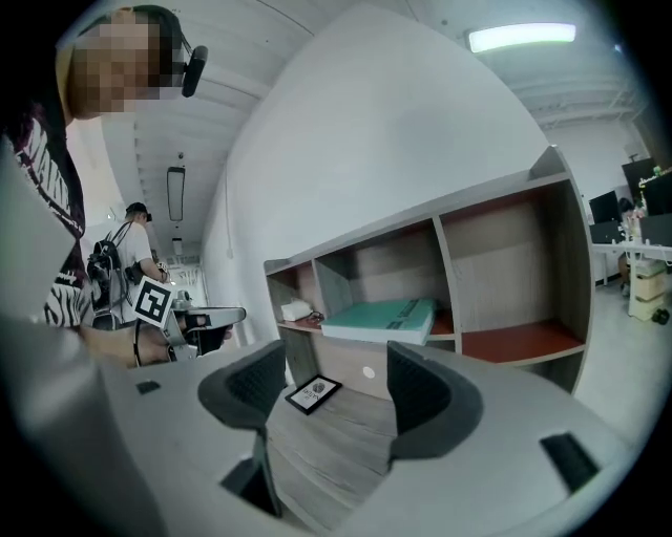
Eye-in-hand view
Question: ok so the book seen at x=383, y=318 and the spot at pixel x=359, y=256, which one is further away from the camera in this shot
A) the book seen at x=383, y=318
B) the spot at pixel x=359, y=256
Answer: B

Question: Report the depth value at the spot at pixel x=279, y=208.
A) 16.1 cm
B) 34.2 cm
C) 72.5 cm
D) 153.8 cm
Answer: C

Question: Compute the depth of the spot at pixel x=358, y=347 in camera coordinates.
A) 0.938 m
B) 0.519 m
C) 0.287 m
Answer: B

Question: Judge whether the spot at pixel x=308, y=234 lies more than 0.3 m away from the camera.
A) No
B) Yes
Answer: B

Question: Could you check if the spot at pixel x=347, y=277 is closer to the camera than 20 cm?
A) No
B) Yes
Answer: A

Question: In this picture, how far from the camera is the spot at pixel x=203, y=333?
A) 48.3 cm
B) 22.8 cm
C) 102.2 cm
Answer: B

